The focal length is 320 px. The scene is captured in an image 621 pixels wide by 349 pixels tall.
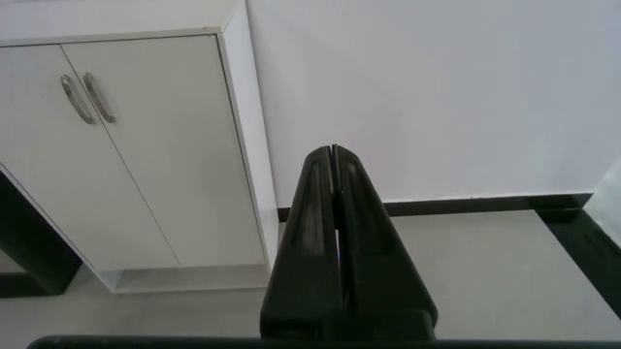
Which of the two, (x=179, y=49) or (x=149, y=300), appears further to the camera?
(x=149, y=300)

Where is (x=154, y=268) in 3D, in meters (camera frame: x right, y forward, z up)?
(-0.558, 1.148, -0.341)

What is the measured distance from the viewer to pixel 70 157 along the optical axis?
77.7cm

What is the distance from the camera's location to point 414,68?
0.957m

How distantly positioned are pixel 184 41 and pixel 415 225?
1029mm

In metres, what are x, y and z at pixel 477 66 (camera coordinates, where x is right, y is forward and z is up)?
(0.523, 0.966, 0.335)

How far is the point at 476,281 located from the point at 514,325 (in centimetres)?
16.2

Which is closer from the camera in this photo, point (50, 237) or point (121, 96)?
point (121, 96)

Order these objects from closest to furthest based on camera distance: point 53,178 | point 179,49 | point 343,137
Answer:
point 179,49 → point 53,178 → point 343,137

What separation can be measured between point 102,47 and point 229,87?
23.8 centimetres

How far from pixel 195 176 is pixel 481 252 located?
104.0cm

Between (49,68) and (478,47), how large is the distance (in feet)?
3.485

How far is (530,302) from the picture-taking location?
105.1 cm

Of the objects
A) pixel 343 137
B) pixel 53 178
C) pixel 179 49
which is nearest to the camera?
pixel 179 49

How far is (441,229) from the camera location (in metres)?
1.231

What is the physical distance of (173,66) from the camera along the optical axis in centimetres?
61.6

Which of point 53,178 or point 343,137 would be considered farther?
point 343,137

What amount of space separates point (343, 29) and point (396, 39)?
0.154 meters

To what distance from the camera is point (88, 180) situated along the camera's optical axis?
83.8cm

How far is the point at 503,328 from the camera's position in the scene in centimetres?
99.7

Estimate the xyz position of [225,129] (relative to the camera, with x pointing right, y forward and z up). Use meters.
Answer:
(-0.193, 0.741, 0.106)

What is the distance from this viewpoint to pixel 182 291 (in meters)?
1.091

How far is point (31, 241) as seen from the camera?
3.508 feet
